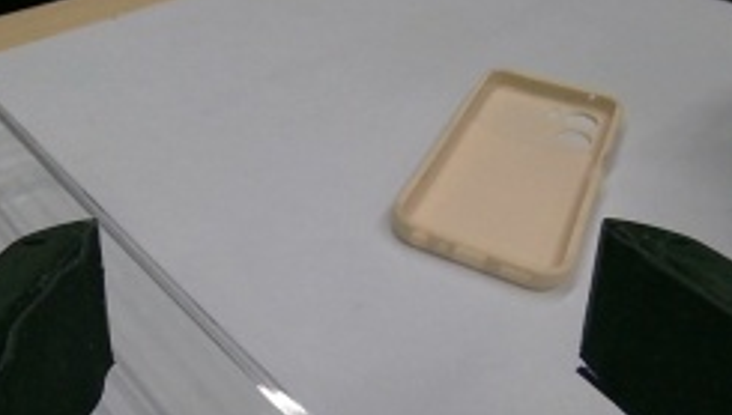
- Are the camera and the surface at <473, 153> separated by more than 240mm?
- Yes
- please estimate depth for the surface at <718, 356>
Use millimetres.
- Around 79mm
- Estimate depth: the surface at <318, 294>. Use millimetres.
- Around 264mm
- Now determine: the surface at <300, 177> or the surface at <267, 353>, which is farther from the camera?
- The surface at <300, 177>
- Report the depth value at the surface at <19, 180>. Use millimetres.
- Around 300mm
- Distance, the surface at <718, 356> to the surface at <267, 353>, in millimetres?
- Around 180mm
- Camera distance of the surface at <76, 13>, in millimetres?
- Around 493mm
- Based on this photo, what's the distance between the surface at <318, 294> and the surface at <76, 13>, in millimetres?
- Around 358mm
